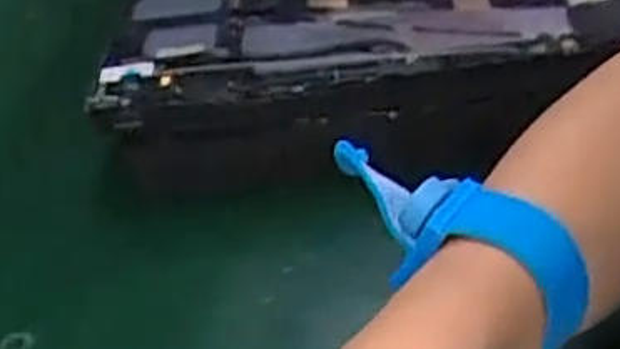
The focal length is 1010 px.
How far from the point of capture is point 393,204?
27.3 cm

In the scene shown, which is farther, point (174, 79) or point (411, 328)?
point (174, 79)

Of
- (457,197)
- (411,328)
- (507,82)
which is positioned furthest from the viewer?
(507,82)

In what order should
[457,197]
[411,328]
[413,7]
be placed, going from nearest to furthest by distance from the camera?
[411,328], [457,197], [413,7]

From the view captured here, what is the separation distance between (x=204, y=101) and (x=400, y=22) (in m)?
0.091

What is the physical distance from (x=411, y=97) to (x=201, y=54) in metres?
0.092

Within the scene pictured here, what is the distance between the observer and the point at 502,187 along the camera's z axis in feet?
0.873

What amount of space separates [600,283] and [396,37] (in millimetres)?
179

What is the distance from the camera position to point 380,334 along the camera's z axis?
0.237m

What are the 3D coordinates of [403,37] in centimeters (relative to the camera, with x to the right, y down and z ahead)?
(3.9, -5.7, 41.8)

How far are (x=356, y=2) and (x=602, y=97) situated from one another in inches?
6.87

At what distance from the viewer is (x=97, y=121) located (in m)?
0.407

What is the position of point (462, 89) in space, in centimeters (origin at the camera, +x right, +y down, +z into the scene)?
(5.9, -3.3, 38.8)

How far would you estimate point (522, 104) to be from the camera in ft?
1.279

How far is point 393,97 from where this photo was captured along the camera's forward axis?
39.3 cm

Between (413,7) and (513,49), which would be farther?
(413,7)

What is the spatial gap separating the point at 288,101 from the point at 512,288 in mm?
179

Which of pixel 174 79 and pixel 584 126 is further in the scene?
pixel 174 79

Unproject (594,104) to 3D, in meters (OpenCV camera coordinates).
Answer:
(0.081, -0.020, 0.287)

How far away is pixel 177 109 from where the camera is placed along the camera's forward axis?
406 millimetres

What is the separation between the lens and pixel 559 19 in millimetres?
411

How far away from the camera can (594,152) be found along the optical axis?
0.269 metres

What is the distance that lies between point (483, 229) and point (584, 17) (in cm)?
19.0
